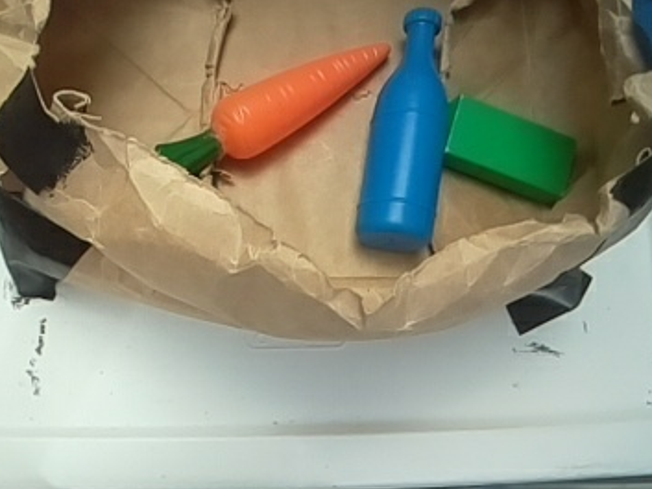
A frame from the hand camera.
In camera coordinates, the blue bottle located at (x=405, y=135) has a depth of 280 mm.
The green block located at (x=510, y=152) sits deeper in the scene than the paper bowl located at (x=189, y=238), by 133 mm.
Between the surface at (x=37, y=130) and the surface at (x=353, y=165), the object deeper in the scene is the surface at (x=353, y=165).
